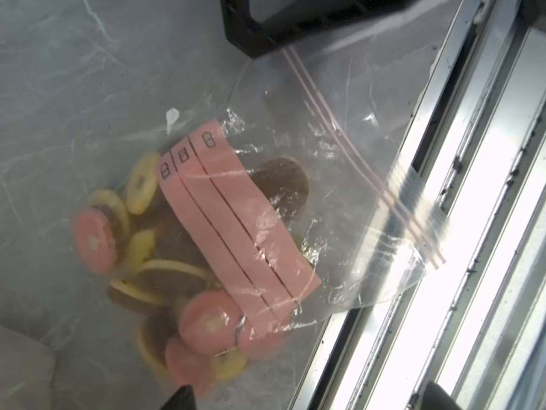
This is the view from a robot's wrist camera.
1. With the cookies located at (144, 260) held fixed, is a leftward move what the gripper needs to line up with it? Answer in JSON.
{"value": true}
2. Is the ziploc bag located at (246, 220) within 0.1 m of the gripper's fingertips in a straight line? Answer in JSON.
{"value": true}
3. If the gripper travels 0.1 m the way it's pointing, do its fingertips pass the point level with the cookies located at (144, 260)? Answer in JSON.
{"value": true}
